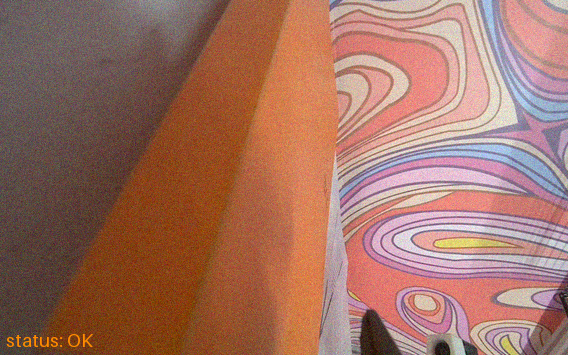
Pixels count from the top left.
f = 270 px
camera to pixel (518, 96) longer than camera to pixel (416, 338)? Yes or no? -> no
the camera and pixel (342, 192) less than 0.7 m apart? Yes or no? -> yes
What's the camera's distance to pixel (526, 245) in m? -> 0.446
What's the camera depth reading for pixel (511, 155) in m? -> 0.370
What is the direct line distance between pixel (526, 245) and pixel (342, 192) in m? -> 0.338
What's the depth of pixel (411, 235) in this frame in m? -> 0.512
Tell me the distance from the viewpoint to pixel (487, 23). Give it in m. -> 0.297
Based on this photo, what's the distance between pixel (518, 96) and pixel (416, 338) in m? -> 0.624
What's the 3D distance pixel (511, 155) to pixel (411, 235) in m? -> 0.215
